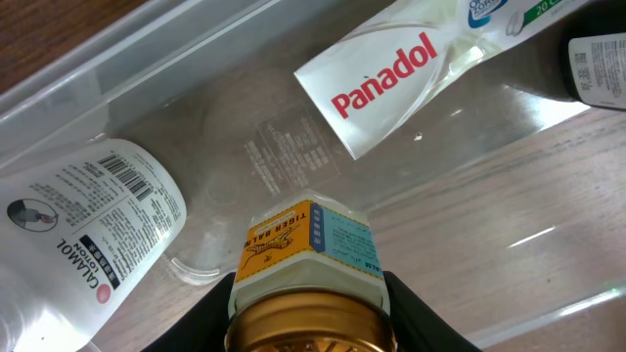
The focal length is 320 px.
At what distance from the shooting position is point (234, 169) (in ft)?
0.610

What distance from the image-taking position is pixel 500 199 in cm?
19.6

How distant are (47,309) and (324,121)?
13.9 centimetres

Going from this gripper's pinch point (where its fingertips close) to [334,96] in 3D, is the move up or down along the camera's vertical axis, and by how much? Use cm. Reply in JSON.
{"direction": "up", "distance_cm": 6.9}

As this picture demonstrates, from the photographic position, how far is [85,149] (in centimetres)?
15.1

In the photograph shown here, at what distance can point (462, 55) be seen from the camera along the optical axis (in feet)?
0.434

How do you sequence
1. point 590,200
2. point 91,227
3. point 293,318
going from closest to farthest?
point 293,318, point 91,227, point 590,200

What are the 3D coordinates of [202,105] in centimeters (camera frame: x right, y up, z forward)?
(-6.1, 3.9, 17.4)

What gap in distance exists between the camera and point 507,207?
198mm

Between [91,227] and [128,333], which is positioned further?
[128,333]

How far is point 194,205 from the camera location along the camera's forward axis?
194mm

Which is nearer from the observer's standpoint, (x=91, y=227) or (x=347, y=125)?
(x=91, y=227)

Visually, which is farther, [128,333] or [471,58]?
[128,333]

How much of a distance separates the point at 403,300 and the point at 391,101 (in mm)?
92

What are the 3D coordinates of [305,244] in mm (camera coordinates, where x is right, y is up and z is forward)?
(-2, -17, 77)

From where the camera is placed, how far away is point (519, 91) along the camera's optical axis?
0.569 ft

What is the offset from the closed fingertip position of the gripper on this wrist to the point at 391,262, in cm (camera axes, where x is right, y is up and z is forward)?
(5.3, -2.4, 11.6)

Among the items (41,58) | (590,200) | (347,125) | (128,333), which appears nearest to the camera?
(347,125)

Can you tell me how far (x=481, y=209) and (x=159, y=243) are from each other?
0.186 m

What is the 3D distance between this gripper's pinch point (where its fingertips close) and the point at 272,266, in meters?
0.024

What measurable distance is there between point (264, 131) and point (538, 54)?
15.3 cm

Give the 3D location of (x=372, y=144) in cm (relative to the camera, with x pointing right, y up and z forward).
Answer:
(2.8, 1.5, 15.1)

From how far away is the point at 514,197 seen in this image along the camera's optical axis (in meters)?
0.196

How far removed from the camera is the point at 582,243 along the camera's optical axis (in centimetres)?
20.8

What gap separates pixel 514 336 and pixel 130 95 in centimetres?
30.4

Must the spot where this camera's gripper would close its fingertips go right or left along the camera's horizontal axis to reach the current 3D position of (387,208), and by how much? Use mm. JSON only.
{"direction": "right", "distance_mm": 47}

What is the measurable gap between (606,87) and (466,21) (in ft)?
0.253
